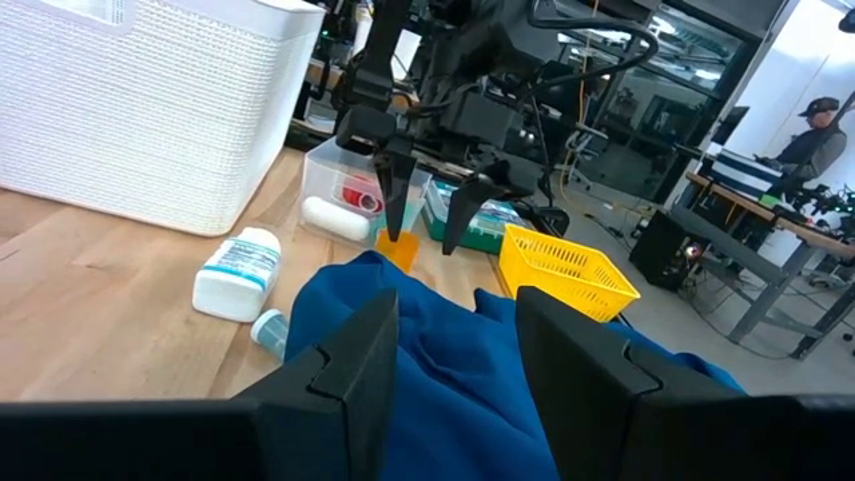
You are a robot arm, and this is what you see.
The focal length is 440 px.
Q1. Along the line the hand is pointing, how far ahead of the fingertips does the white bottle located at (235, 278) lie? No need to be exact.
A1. 7 inches

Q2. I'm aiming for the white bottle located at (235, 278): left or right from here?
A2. Left

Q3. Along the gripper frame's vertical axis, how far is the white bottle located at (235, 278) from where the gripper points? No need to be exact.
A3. Down 3 inches

